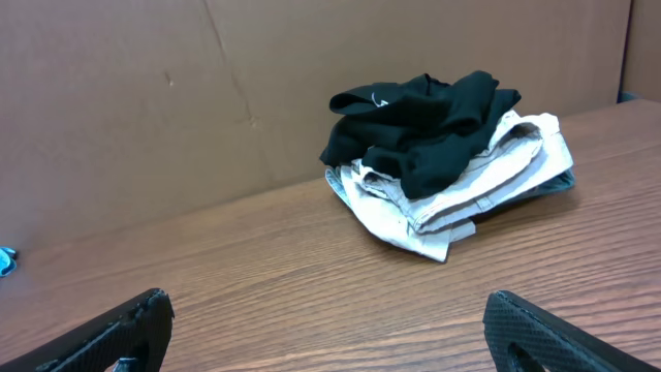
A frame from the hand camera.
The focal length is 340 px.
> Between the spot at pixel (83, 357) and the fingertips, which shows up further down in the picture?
In the picture, the spot at pixel (83, 357) appears further down.
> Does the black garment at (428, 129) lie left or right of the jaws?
Confirmed: right.
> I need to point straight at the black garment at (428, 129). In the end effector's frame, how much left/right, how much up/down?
Shift 11.5 cm right and 3.3 cm down.
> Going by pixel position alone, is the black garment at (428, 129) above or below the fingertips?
The black garment at (428, 129) appears above the fingertips in the picture.
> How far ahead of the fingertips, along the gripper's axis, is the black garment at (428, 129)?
About 31.1 cm, forward only.
